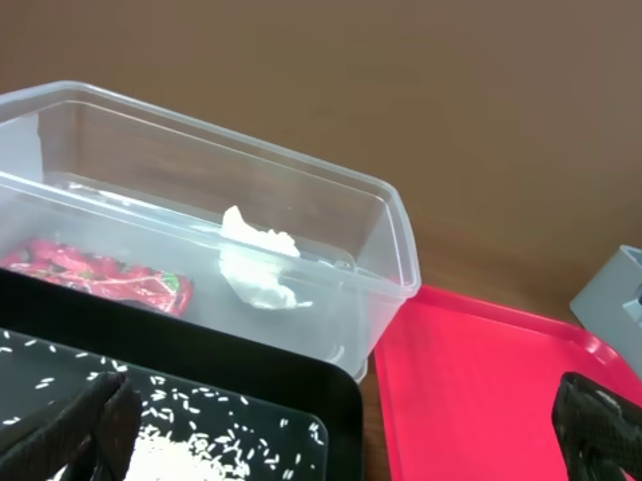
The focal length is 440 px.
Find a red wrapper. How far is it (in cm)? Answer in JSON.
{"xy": [134, 285], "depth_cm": 31.7}
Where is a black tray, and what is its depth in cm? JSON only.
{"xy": [273, 385], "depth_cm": 28.6}
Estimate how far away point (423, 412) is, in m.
0.331
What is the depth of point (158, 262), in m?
0.272
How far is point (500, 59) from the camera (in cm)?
54.1
